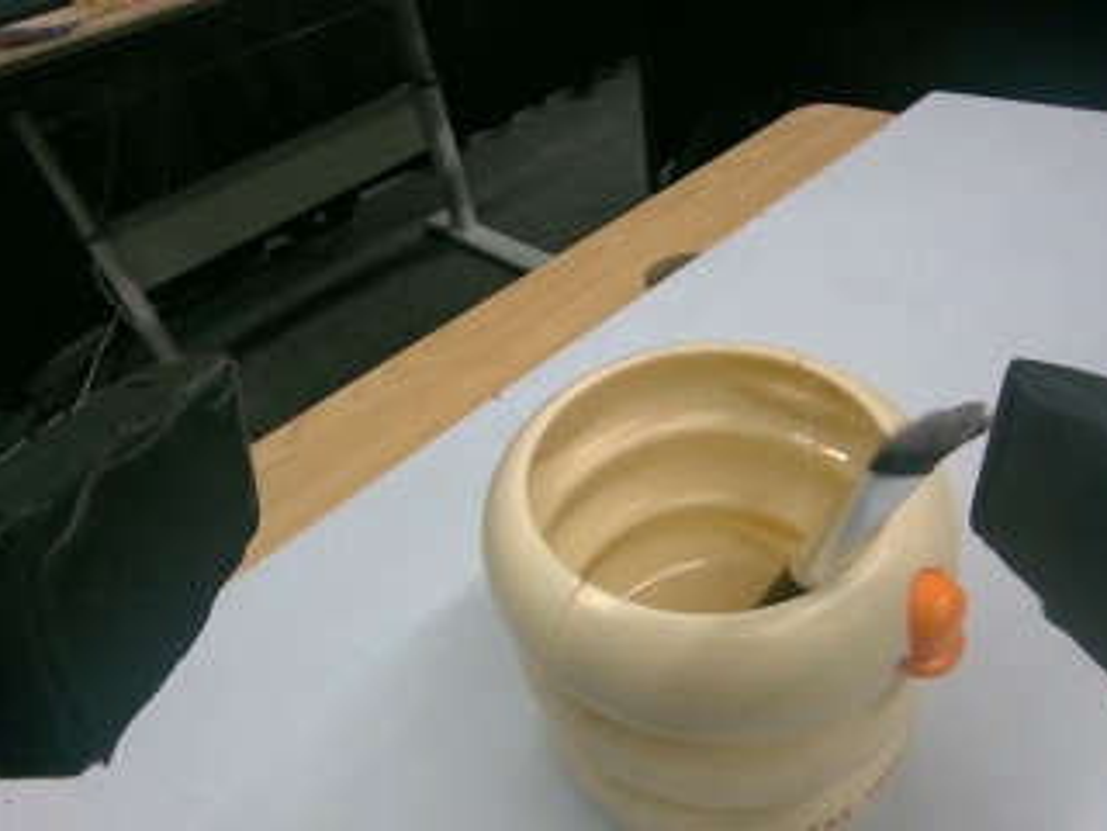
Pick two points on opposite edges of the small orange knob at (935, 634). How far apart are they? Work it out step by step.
Actual size: about 2.0 cm
Opposite edges: (931, 678), (942, 571)
Size in pixels = sqrt((942 - 931)^2 + (678 - 571)^2) = 108 px
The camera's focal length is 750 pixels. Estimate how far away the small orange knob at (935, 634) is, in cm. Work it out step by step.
Distance = focal length * actual size / size in pixels = 750 * 2.0 / 108 = 13.9 cm
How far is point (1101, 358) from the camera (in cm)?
30.4
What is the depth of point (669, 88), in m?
1.381
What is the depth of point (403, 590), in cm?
27.7
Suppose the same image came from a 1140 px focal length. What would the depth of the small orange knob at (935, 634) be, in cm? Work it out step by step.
Distance = focal length * actual size / size in pixels = 1140 * 2.0 / 108 = 21.1 cm
